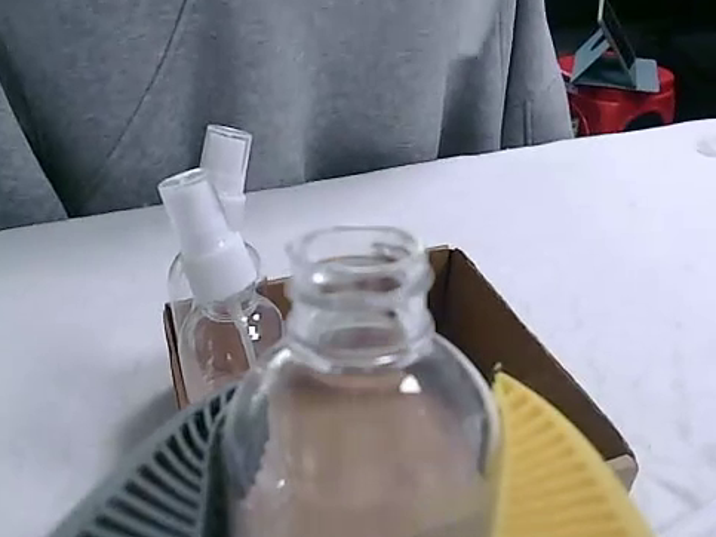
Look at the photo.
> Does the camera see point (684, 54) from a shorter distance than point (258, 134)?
nope
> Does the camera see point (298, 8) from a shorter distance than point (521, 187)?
yep
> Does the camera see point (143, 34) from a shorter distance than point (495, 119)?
yep
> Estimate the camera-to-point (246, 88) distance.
45.8 cm
